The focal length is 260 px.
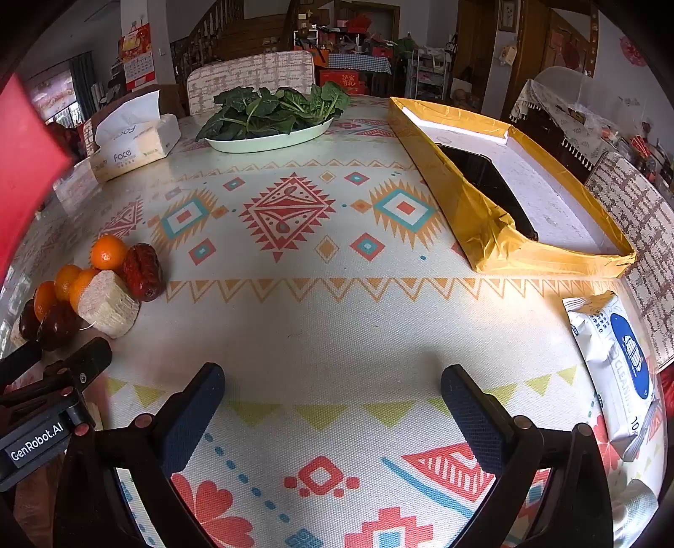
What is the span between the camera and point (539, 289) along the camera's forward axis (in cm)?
14.2

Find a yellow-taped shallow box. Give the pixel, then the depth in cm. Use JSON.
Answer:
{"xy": [486, 233], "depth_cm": 12.9}

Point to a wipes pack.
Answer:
(619,363)

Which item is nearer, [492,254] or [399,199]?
[492,254]

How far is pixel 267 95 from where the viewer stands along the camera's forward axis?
8.52 inches

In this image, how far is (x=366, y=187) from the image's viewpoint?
0.671 ft

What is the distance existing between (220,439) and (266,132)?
264mm

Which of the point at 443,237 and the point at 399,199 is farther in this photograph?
the point at 399,199

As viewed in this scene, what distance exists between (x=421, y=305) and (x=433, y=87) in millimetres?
3856

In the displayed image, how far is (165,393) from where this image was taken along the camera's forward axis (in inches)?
4.07

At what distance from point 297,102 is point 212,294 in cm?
23.4

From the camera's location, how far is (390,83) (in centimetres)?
247.9

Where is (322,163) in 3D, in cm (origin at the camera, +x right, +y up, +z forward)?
(-1.0, 12.4, 23.1)

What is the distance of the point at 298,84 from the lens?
593mm

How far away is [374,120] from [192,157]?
0.26 metres

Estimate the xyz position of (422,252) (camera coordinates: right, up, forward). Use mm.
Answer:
(58, 25, 159)

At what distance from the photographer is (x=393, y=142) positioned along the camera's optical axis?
272 mm

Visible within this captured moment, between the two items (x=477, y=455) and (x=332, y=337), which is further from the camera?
(x=332, y=337)

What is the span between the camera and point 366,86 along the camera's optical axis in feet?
7.37

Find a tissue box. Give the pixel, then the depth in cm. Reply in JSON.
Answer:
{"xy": [135, 143], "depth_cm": 23.5}
